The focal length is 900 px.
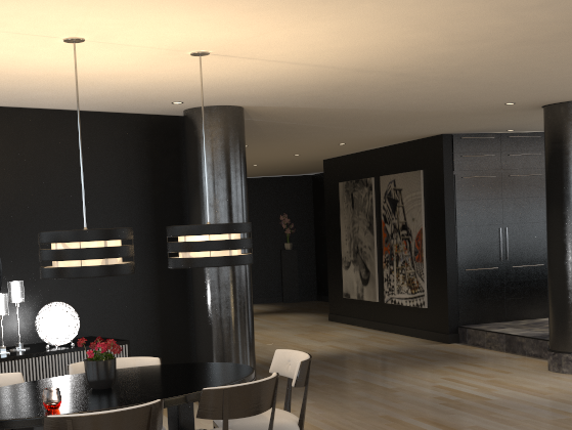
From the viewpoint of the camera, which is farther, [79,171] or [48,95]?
[79,171]

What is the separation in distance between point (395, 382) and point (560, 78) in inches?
133

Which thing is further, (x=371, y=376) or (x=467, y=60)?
(x=371, y=376)

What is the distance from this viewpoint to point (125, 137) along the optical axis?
8.15m

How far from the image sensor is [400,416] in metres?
7.60

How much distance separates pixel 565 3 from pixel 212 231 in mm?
2285

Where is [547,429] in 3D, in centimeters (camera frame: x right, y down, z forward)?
(199, 164, 696)

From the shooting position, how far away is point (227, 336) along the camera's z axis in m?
8.04

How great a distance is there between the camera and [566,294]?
9.38m

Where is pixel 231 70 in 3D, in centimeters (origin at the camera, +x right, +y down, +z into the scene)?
(-38, -100, 635)

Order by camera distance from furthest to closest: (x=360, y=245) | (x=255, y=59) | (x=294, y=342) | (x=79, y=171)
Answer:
(x=360, y=245)
(x=294, y=342)
(x=79, y=171)
(x=255, y=59)

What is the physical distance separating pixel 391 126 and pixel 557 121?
1988 mm

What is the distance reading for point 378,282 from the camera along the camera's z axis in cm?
1378

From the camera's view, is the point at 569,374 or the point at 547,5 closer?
the point at 547,5

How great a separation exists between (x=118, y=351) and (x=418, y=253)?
8.05m

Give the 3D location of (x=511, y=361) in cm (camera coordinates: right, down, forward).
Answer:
(252, 166, 1029)

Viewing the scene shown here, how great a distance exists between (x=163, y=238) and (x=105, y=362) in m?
3.46

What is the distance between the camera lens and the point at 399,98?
8384mm

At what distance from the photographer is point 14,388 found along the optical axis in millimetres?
5137

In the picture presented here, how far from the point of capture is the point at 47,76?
6.12 m

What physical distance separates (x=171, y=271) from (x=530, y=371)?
13.1 feet

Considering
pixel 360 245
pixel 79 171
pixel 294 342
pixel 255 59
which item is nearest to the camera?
pixel 255 59

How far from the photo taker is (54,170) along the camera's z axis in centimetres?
762
